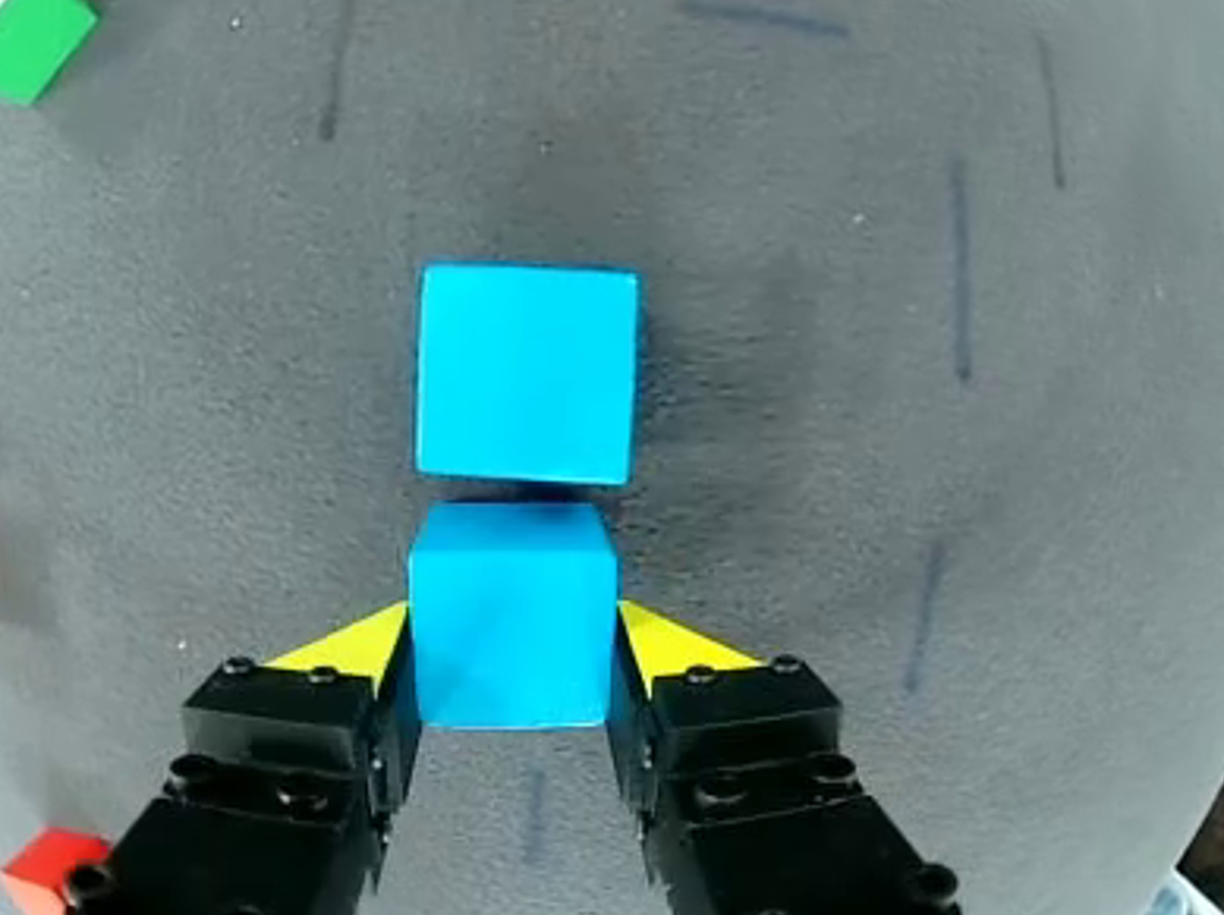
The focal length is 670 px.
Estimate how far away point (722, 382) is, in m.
0.118
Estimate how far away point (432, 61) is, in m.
0.119
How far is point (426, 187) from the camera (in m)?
0.120
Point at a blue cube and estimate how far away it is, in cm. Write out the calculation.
Pixel: (511, 602)
Edges: (410, 616), (618, 616)
Size in pixels = 618 − 410 = 208 px
Real size ≈ 2.9 cm
Depth = focal length × real size ÷ size in pixels = 670 × 2.9 ÷ 208 = 9.3 cm
